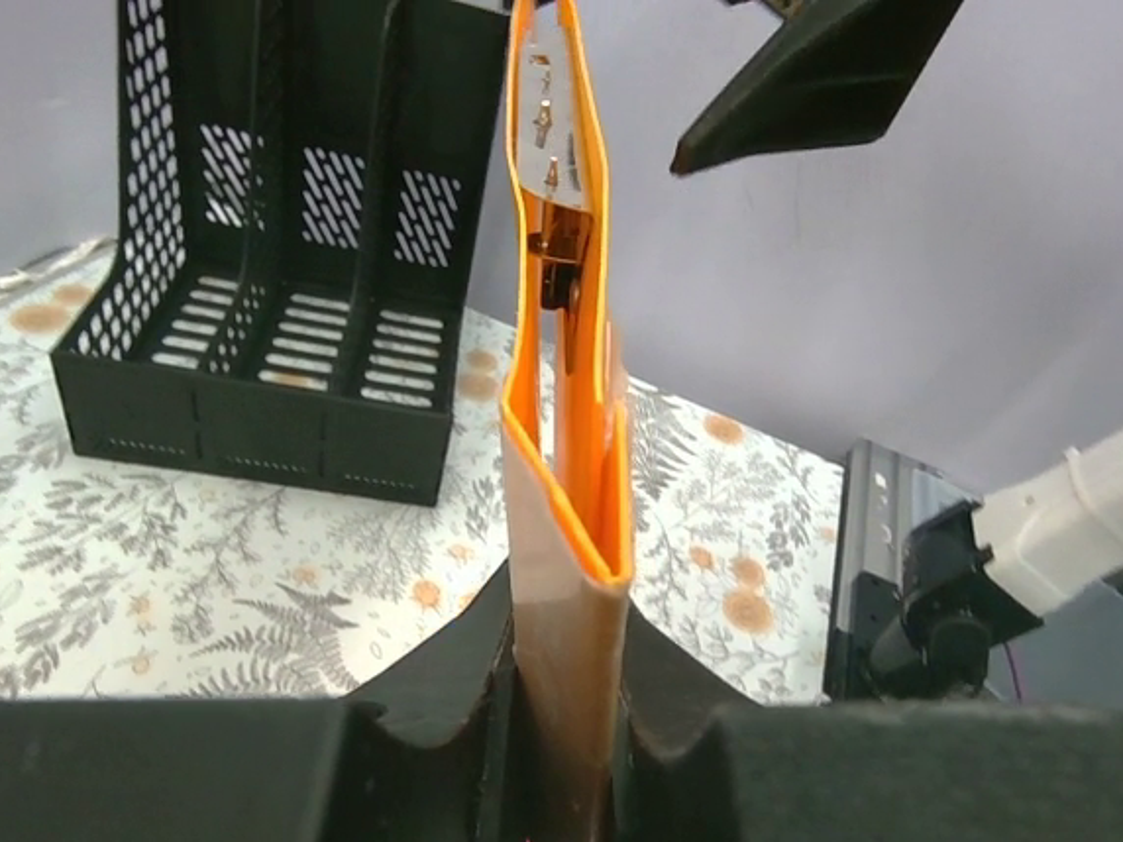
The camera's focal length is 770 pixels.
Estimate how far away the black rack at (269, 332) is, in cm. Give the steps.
Real span ≈ 28.2 cm
Edge pixels: (120, 202), (471, 254)
Apparent span = √((471 - 120)² + (254 - 202)²) = 355 px
Depth = focal length · real span / apparent span = 770 · 28.2 / 355 = 61.2 cm
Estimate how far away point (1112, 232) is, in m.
0.603
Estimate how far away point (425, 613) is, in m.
0.508
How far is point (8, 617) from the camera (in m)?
0.435
